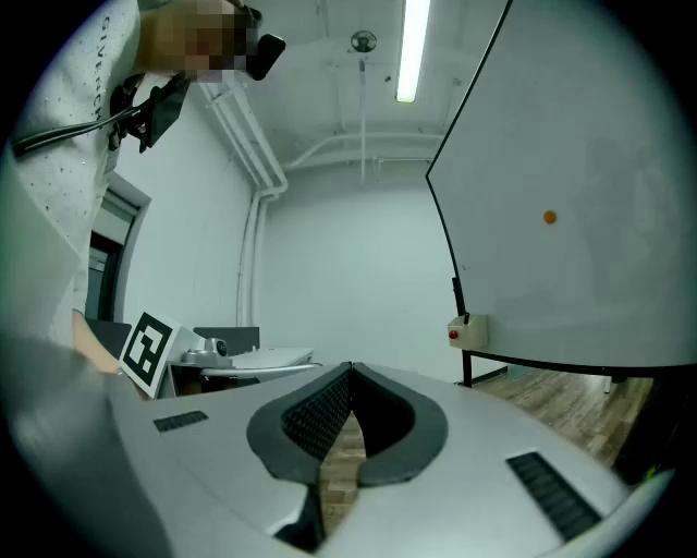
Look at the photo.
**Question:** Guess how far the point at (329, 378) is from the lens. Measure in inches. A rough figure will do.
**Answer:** 3 in

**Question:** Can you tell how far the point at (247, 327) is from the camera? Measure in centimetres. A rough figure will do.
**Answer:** 162 cm

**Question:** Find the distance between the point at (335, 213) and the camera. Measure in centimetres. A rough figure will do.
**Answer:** 219 cm

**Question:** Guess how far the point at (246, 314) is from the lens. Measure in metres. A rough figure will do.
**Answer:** 1.78 m

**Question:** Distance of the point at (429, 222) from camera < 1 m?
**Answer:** no

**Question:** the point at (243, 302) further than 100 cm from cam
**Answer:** yes

